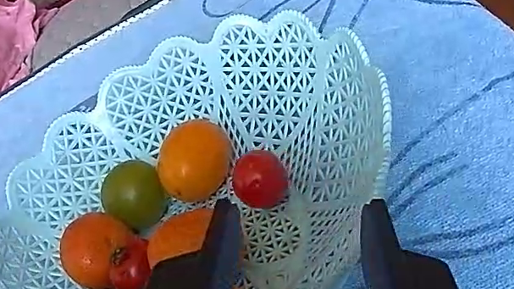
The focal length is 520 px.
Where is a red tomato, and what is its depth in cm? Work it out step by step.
Location: (261, 179)
Edge pixels: (260, 150), (260, 208)
Size in the image = 208 − 150 = 58 px
Real size ≈ 2.6 cm
Depth = focal length × real size ÷ size in the image = 520 × 2.6 ÷ 58 = 23.3 cm
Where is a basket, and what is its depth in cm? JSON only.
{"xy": [303, 94], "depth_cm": 24.9}
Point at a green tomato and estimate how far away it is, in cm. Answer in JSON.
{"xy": [134, 197], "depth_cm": 24.6}
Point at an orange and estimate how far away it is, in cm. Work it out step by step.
Location: (196, 152)
Edge pixels: (175, 197), (212, 123)
Size in the image = √((212 − 175)² + (197 − 123)²) = 83 px
Real size ≈ 4.1 cm
Depth = focal length × real size ÷ size in the image = 520 × 4.1 ÷ 83 = 25.7 cm
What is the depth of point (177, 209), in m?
0.26
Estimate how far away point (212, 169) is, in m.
0.24
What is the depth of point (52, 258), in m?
0.24
